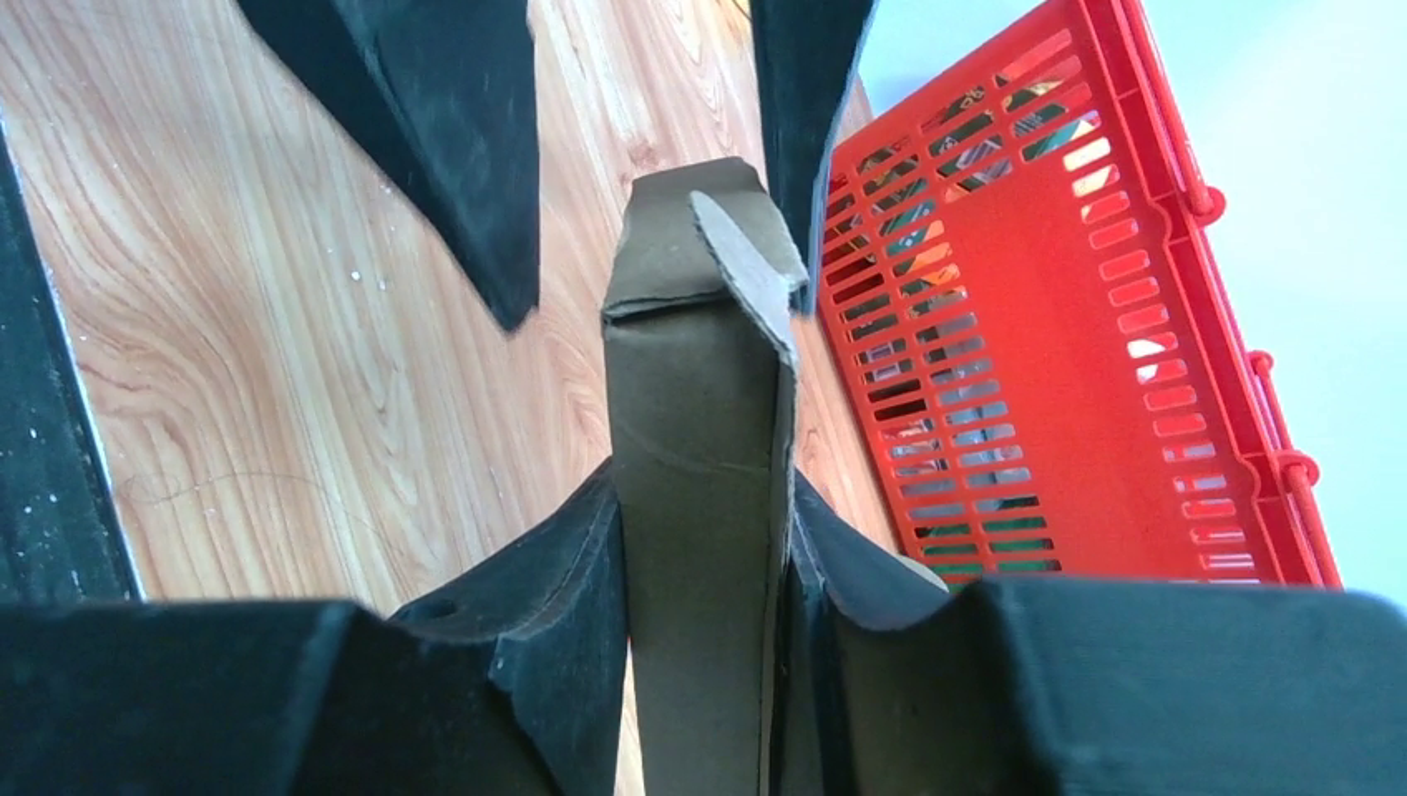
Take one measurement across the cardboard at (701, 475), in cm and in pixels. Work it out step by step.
Actual size ~ 2.8 cm
Edge pixels: (614, 471), (789, 481)
Size in pixels = sqrt((789 - 614)**2 + (481 - 471)**2) = 175 px
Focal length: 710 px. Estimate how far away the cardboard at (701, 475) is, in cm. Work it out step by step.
Depth = focal length * actual size / size in pixels = 710 * 2.8 / 175 = 11.4 cm
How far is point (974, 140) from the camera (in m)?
0.425
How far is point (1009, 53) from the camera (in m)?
0.401
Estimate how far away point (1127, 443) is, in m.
0.412
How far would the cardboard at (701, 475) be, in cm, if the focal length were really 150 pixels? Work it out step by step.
Depth = focal length * actual size / size in pixels = 150 * 2.8 / 175 = 2.4 cm
